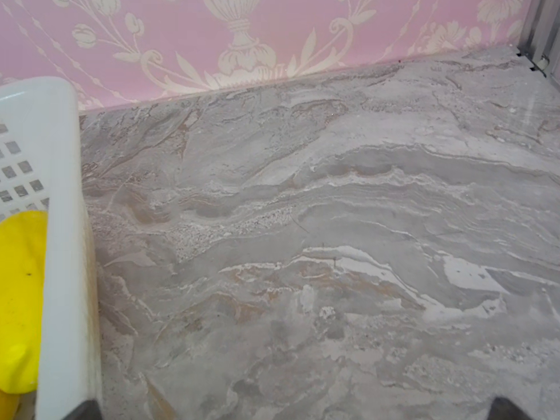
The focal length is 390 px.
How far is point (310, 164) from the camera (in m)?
0.321
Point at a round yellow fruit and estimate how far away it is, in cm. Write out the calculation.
Position in the image: (11, 254)
Opposite edges: (3, 391), (12, 215)
Span in the image = sqrt((12 - 3)**2 + (391 - 215)**2) = 176 px
True span ~ 9.9 cm
Depth = focal length * true span / span in the image = 390 * 9.9 / 176 = 21.9 cm
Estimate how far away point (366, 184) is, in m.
0.297
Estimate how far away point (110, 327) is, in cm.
24.3
